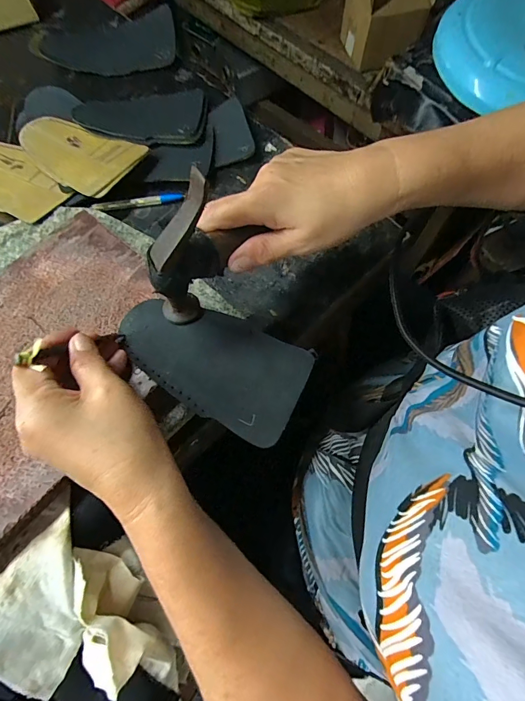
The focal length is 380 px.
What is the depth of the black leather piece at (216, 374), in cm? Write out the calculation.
Edges: (121, 322), (296, 406)
True span ≈ 15.0 cm
Span in the image = sqrt((296 - 121)^2 + (406 - 322)^2) = 194 px
Depth = focal length * true span / span in the image = 380 * 15.0 / 194 = 29.4 cm
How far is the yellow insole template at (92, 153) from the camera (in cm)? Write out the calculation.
Edges: (18, 134), (131, 170)
True span ≈ 12.8 cm
Span in the image = sqrt((131 - 18)^2 + (170 - 134)^2) = 119 px
Depth = focal length * true span / span in the image = 380 * 12.8 / 119 = 40.9 cm
